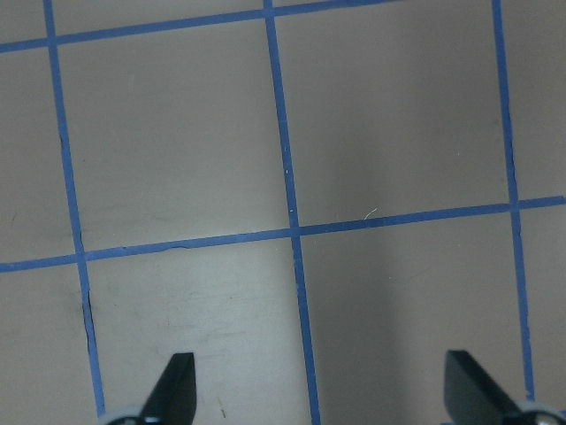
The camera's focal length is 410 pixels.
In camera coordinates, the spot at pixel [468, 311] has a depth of 45.2 cm.
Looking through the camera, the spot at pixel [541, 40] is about 43.9 cm away.
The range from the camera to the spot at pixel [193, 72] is 44.8 cm.
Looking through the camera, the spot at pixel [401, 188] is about 44.9 cm away.
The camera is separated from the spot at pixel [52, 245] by 45.9 cm.
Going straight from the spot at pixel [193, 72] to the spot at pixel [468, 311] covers 40.1 cm.
